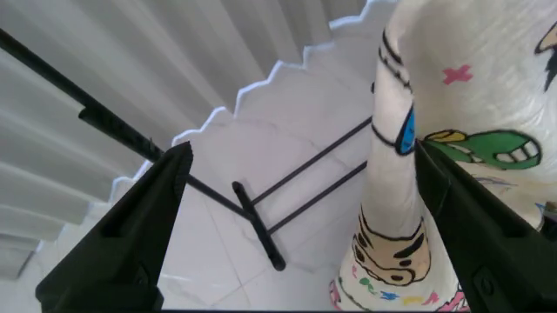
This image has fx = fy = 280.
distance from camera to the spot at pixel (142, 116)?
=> Around 125 cm
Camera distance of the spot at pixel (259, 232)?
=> Around 104 cm
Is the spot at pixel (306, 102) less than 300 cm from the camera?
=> Yes
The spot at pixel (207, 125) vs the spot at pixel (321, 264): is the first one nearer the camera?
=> No
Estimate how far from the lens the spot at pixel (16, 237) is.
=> Around 133 cm
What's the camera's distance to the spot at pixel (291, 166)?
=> Around 115 cm
